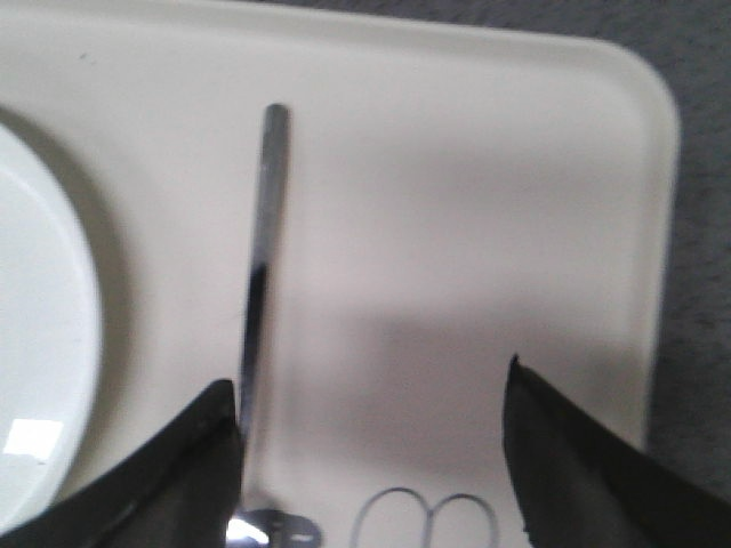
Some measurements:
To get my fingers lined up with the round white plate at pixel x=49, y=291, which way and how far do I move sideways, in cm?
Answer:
11.1 left
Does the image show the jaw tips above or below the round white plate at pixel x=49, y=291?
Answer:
below
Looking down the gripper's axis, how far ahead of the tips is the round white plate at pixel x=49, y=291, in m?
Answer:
0.081
